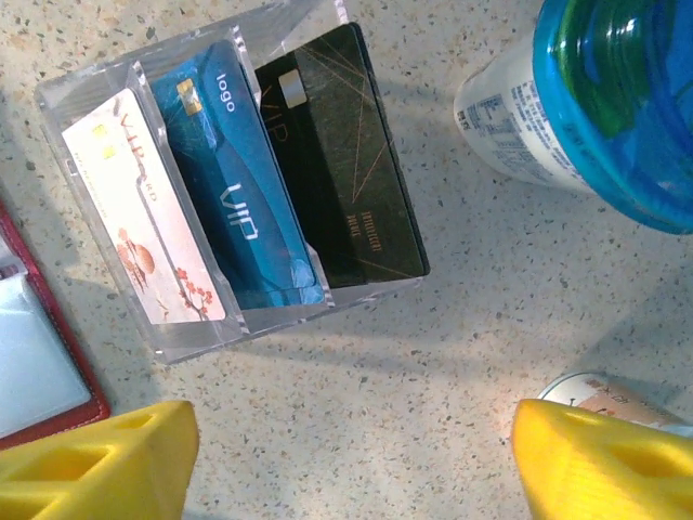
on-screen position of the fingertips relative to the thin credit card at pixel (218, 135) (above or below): below
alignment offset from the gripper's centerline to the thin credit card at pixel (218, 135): left: 46 millimetres, up: 48 millimetres
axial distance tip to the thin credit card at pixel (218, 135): 80 millimetres
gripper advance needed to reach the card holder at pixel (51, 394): 71 millimetres
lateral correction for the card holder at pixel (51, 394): left
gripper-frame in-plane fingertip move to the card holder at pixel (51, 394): left: 132 millimetres, down: 60 millimetres
